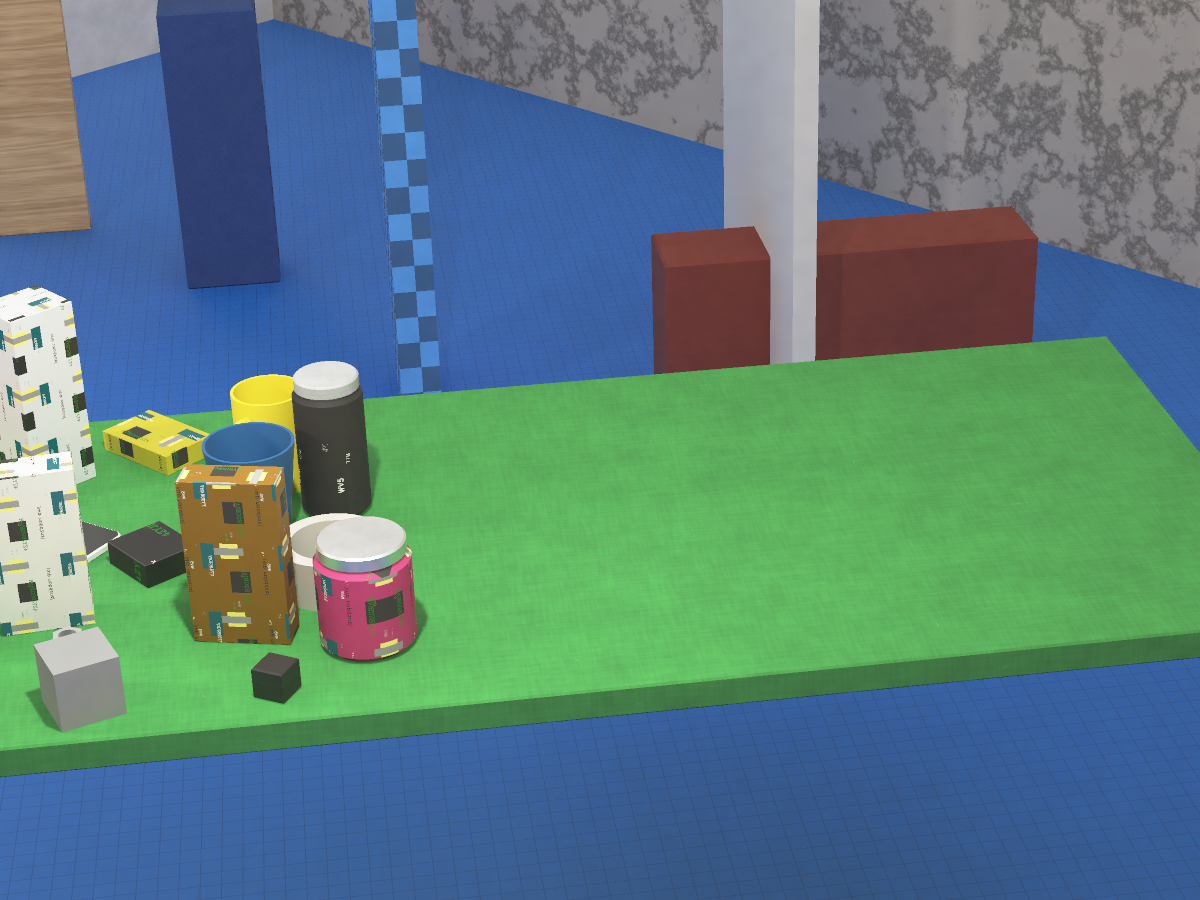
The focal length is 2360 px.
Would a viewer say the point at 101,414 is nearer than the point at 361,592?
No

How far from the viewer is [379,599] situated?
2.08 metres

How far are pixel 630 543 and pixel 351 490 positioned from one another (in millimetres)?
283

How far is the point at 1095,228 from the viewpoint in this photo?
447.9cm

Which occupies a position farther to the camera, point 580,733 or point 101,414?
point 101,414

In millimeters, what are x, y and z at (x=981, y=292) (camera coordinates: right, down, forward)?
(613, -253, 3793)

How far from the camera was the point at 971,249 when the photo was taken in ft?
12.32

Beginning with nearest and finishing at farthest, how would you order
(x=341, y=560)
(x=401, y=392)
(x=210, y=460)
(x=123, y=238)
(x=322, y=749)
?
(x=341, y=560) → (x=210, y=460) → (x=322, y=749) → (x=401, y=392) → (x=123, y=238)

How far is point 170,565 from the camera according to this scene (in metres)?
2.25

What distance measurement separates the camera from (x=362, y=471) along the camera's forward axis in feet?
7.66

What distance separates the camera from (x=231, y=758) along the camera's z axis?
10.111ft

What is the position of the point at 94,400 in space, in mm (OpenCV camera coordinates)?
(-872, -85, 4069)

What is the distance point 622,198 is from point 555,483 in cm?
251.8

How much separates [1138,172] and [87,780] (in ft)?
7.61

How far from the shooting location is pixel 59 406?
7.834ft

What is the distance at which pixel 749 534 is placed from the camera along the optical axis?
2298mm

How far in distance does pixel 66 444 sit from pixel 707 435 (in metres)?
0.66

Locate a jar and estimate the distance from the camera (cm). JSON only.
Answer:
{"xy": [331, 439], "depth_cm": 230.0}
